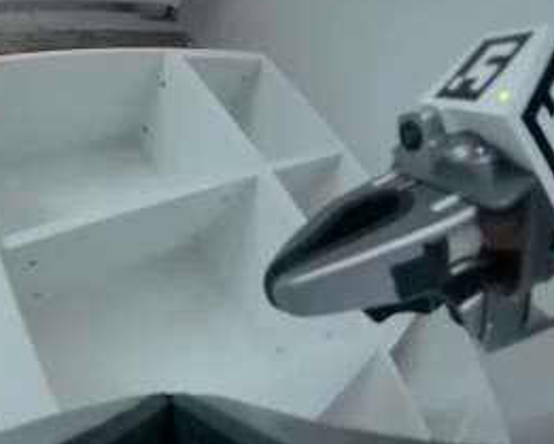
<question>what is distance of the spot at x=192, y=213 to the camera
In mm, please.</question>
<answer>500 mm</answer>
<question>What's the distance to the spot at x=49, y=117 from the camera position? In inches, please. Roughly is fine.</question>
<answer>20 in</answer>
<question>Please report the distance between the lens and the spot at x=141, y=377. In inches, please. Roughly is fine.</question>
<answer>18 in</answer>
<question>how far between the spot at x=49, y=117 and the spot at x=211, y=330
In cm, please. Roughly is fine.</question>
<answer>53 cm</answer>
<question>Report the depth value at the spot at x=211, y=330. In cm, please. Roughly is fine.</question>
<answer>60 cm</answer>
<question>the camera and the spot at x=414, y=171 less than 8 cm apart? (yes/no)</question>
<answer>no</answer>
